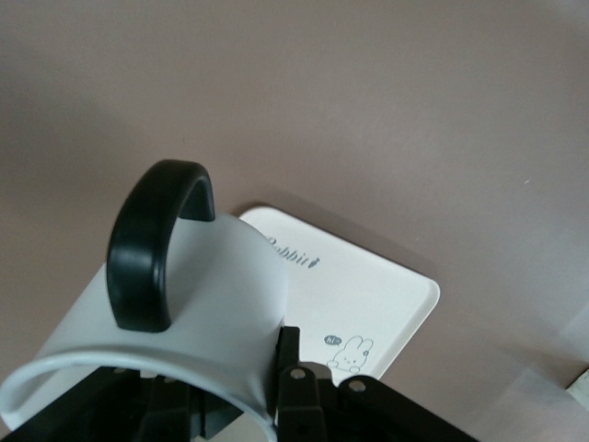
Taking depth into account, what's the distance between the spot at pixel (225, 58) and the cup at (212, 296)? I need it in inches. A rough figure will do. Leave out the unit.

11

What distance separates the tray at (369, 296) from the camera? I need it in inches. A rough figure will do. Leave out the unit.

18

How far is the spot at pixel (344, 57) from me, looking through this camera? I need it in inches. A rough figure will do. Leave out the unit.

13

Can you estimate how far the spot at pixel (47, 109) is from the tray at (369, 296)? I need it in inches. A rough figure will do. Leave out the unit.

16

